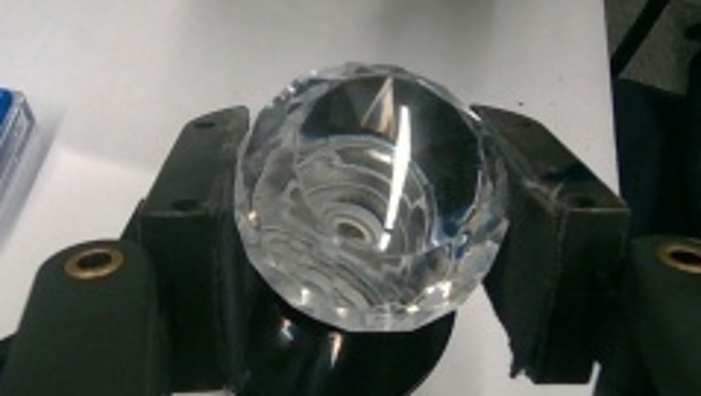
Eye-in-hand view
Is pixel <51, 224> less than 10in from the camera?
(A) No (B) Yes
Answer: (B)
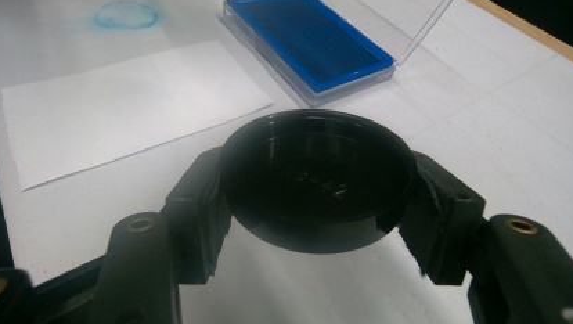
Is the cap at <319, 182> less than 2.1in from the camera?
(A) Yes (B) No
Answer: (B)
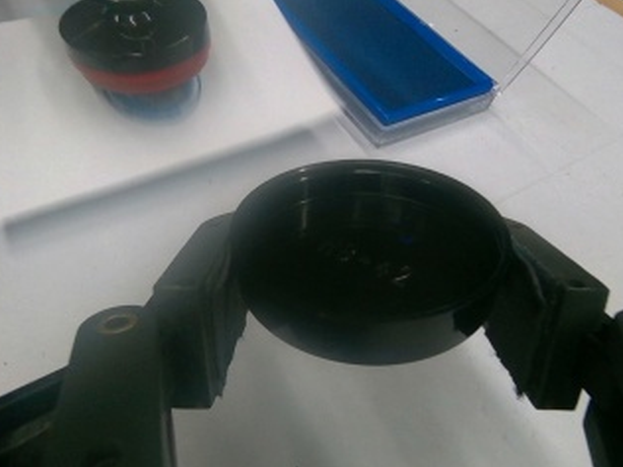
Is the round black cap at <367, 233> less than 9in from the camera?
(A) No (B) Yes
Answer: (B)
